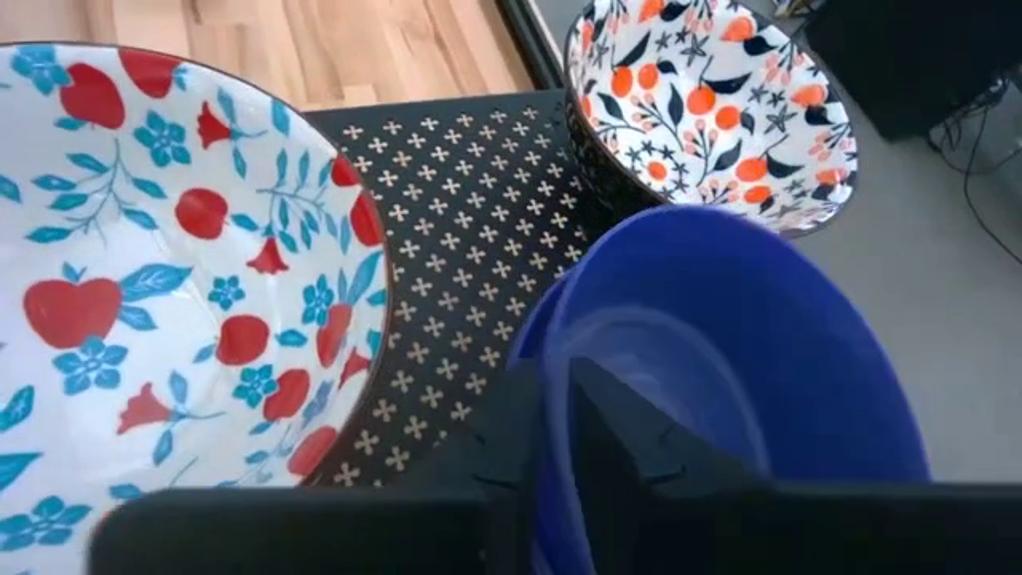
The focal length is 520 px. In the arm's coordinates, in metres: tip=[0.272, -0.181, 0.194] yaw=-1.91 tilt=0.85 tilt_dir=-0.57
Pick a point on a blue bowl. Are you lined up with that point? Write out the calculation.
Blue bowl: pixel (693, 304)
Going straight down, the gripper lands at: (484, 442)
Offset right in the picture ≈ 0.054 m
Offset up in the picture ≈ 0.034 m
Picture right, in the arm's axes = (cos(yaw), sin(yaw)) = (cos(-1.91), sin(-1.91)) = (-0.333, -0.943)
Picture up, in the arm's axes = (-sin(yaw), cos(yaw)) = (0.943, -0.333)
Move = offset right × picture right + offset up × picture up = 0.054 × (-0.333, -0.943) + 0.034 × (0.943, -0.333) = (0.014, -0.062) m
Target = tip + move = (0.272, -0.181) + (0.014, -0.062) = (0.286, -0.243) m
Distance to move = √(0.014² + (-0.062)²) = 0.064 m
Lined up (within 0.02 m)? 0.064 ≥ 0.02, so no
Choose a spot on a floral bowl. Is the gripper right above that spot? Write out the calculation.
Floral bowl: pixel (708, 118)
Going straight down, the gripper lands at: (484, 442)
Offset right in the picture ≈ 0.099 m
Offset up in the picture ≈ 0.147 m
Picture right, in the arm's axes = (cos(yaw), sin(yaw)) = (cos(-1.91), sin(-1.91)) = (-0.333, -0.943)
Picture up, in the arm's axes = (-sin(yaw), cos(yaw)) = (0.943, -0.333)
Move = offset right × picture right + offset up × picture up = 0.099 × (-0.333, -0.943) + 0.147 × (0.943, -0.333) = (0.106, -0.142) m
Target = tip + move = (0.272, -0.181) + (0.106, -0.142) = (0.378, -0.323) m
Distance to move = √(0.106² + (-0.142)²) = 0.177 m
Lined up (within 0.02 m)? 0.177 ≥ 0.02, so no
